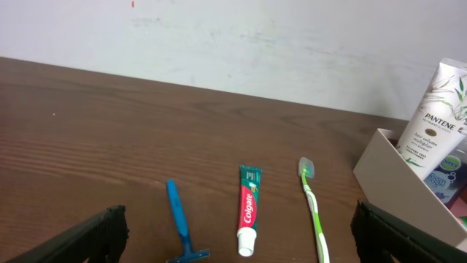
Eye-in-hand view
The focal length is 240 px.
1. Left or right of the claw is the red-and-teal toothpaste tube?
right
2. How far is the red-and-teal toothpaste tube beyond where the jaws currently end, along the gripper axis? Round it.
22 centimetres
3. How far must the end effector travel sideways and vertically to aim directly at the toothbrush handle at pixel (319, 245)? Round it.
right by 10 centimetres and down by 16 centimetres
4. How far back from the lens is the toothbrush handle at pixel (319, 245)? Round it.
27 centimetres
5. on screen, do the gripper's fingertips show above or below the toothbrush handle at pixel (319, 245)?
above
